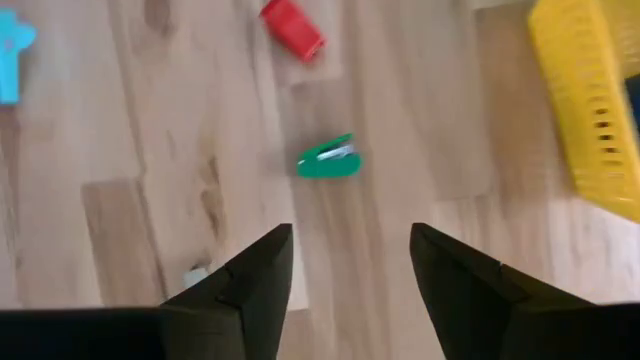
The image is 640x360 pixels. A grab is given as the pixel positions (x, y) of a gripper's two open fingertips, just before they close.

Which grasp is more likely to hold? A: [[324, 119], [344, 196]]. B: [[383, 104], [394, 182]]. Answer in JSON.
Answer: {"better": "A", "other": "misses"}

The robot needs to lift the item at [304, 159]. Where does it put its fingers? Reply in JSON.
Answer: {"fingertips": [[323, 123], [333, 193]]}

